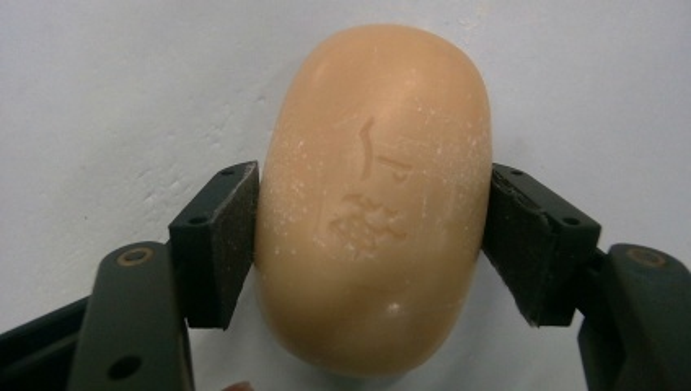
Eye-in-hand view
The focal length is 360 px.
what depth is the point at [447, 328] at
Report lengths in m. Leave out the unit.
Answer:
0.081
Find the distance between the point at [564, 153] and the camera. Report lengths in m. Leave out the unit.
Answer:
0.111
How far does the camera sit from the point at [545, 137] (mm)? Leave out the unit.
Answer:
111
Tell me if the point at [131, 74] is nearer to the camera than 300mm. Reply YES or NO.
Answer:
YES.
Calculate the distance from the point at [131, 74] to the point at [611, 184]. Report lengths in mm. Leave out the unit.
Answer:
157
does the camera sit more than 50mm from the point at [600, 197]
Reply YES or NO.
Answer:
YES.
